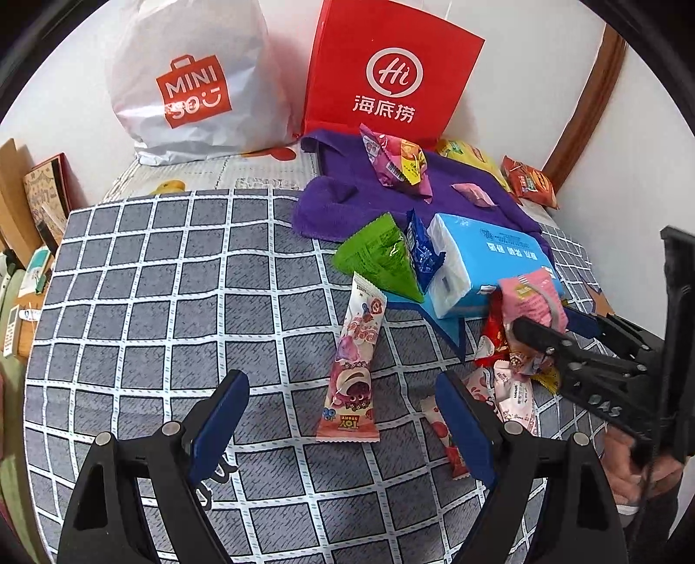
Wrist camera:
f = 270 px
quick q: the Toy Story bar located at (354, 360) under 330 millimetres from the cam? (Y/N)
Y.

quick q: the spot at (532, 233) under 200 millimetres from the cam? (Y/N)
N.

quick q: the spot at (368, 359) under 100 millimetres from the cam? (Y/N)
N.

quick q: the spot at (560, 345) under 300 millimetres from the cam? (Y/N)
Y.

quick q: the spot at (373, 500) under 200 millimetres from the cam? (Y/N)
Y.

